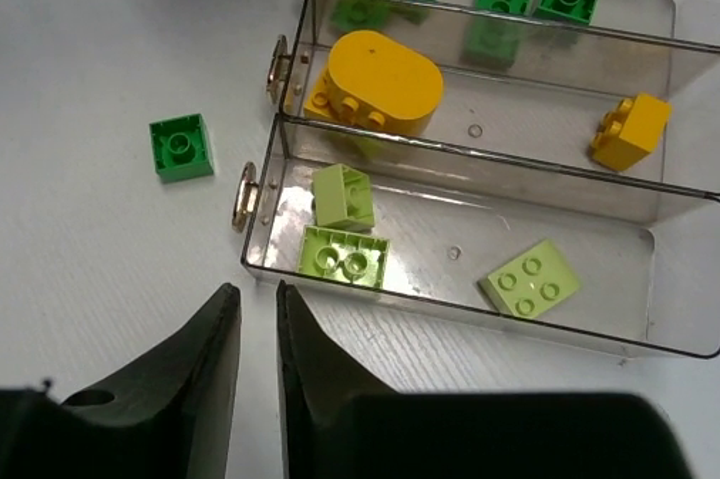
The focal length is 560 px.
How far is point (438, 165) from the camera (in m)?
0.302
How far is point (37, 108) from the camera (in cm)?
36.4
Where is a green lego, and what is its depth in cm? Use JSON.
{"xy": [535, 280], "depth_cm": 30.0}
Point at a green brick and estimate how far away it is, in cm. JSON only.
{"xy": [343, 198], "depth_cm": 30.0}
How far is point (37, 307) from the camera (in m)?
0.335
